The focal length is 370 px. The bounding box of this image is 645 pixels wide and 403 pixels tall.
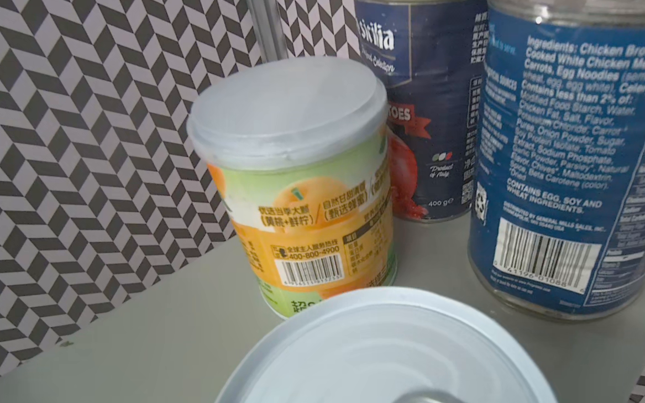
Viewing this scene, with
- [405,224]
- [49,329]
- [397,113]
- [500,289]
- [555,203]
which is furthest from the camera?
[49,329]

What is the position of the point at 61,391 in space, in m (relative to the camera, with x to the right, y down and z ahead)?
(-0.117, 0.082, 0.175)

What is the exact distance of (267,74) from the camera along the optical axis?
0.172m

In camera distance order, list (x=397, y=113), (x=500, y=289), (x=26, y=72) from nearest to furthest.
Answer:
(x=500, y=289), (x=397, y=113), (x=26, y=72)

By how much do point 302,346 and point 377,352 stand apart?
0.020 m

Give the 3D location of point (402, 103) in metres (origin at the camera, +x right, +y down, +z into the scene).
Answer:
(0.040, -0.043, 0.184)

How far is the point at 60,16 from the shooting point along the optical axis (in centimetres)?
52.4

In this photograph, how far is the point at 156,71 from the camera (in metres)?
0.604

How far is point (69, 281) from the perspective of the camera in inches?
23.36

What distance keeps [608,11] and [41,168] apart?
2.018 feet

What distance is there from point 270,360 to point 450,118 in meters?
0.141

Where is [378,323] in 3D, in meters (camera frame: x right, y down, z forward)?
(0.015, 0.031, 0.093)

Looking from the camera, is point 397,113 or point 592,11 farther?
point 397,113

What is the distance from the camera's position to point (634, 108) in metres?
0.096

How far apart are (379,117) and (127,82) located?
534 millimetres

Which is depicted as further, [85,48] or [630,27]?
[85,48]

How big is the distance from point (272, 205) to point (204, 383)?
8.3 centimetres

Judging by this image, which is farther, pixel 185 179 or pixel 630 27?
pixel 185 179

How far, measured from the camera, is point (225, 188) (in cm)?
14.8

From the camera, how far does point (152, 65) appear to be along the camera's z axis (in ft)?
1.965

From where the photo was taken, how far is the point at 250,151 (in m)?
0.131

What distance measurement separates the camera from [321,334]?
9.5cm

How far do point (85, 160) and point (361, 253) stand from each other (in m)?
0.534
